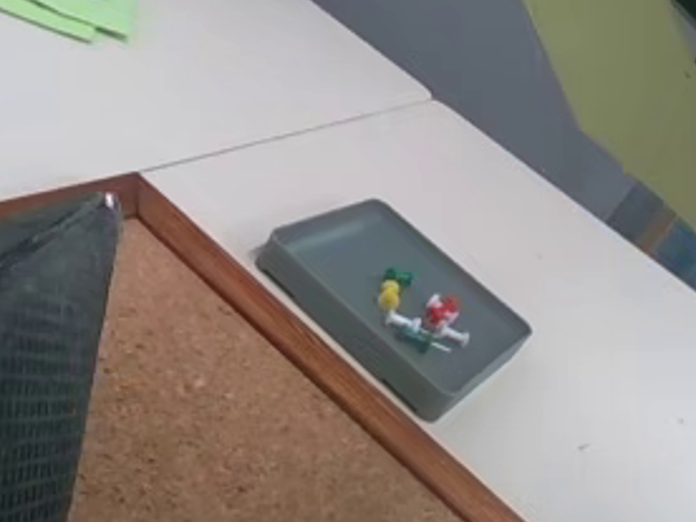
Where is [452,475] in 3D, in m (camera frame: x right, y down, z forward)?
(0.031, 0.063, 0.305)

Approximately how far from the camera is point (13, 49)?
0.418m

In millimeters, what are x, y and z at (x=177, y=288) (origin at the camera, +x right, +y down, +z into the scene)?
(-52, 8, 315)

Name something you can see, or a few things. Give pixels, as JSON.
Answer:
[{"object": "green note", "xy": [621, 44]}]

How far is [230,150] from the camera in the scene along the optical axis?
451 millimetres

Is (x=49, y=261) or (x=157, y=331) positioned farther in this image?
(x=157, y=331)

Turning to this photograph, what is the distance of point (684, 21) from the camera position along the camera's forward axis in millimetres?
92

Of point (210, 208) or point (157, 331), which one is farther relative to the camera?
point (210, 208)

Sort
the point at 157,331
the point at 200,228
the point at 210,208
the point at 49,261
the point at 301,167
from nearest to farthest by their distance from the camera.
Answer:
the point at 49,261, the point at 157,331, the point at 200,228, the point at 210,208, the point at 301,167

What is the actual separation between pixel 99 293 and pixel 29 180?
25.7 centimetres

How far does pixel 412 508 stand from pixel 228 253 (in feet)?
0.419

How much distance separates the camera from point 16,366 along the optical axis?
75 millimetres

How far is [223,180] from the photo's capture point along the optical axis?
16.56 inches

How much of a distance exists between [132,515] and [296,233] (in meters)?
0.172

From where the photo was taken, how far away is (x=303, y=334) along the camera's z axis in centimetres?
32.5

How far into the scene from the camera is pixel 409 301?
40.0 centimetres

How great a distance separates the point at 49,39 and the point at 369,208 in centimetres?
16.2

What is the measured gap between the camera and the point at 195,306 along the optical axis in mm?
312
